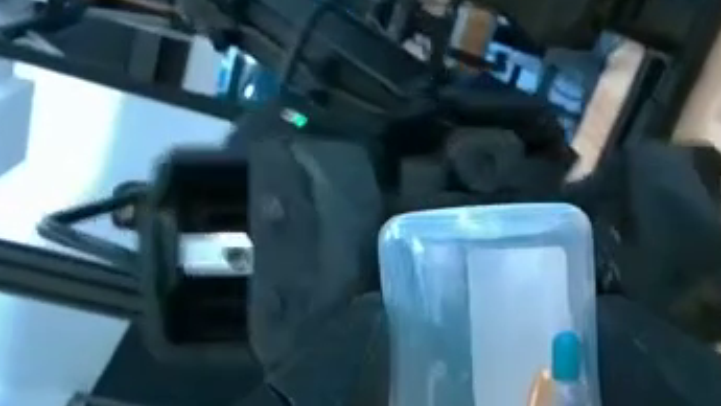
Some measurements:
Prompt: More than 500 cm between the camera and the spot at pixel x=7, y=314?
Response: no

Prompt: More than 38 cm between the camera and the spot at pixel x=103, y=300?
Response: yes

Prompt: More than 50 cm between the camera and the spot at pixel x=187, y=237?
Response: no

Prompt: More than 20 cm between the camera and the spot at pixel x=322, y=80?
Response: yes

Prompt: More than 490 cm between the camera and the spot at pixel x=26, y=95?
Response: no

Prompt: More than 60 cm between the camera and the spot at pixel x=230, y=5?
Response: no

